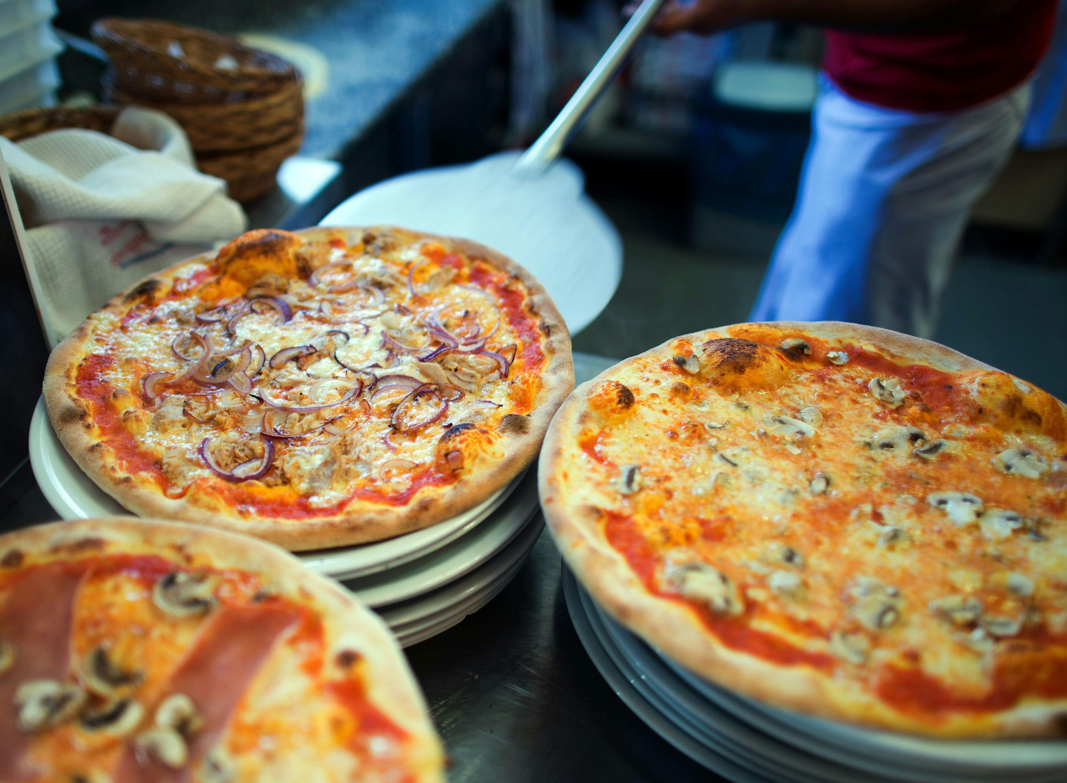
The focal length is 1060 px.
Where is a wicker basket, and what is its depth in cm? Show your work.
Location: (187, 63)
Endpoints: (97, 44), (296, 80)
Apparent span = √((296 - 97)² + (80 - 44)²) = 202 px
True span ≈ 19.0 cm
Depth = focal length · true span / apparent span = 1060 · 19.0 / 202 = 99.7 cm
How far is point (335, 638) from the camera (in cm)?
49.9
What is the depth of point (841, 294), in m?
1.220
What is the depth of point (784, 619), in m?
0.534
